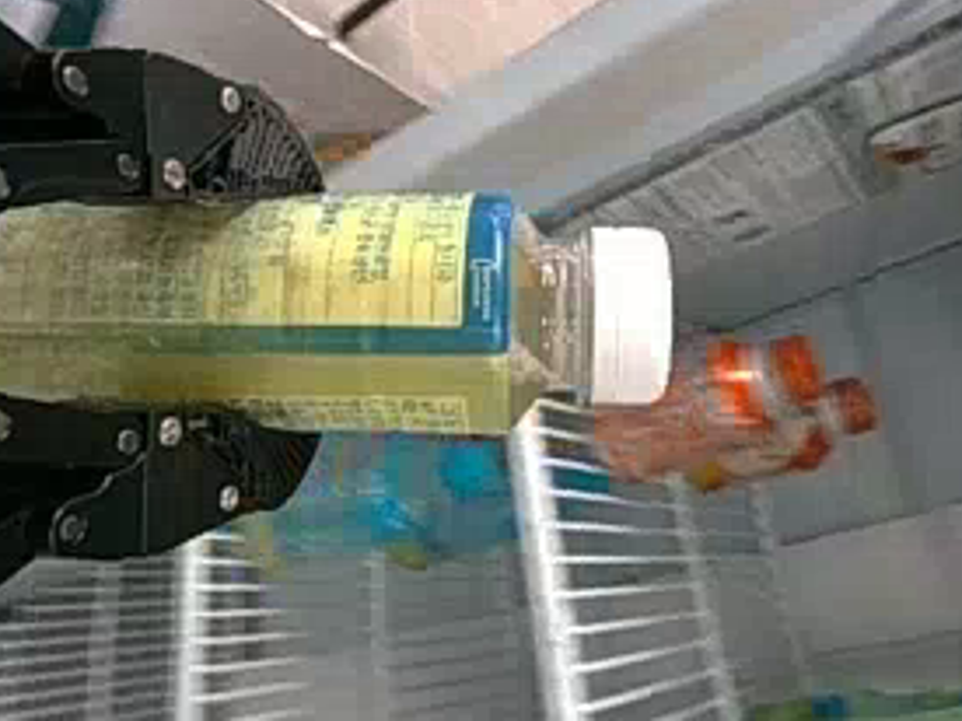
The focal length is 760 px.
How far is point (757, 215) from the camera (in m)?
0.51
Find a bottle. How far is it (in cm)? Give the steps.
Location: (369, 313)
Edges: (300, 201), (300, 428)
Size in the image = 428 - 201 = 227 px
Actual size ~ 4.9 cm
Distance = focal length * actual size / size in the image = 760 * 4.9 / 227 = 16.4 cm
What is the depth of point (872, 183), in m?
0.50
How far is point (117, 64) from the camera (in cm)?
12.6
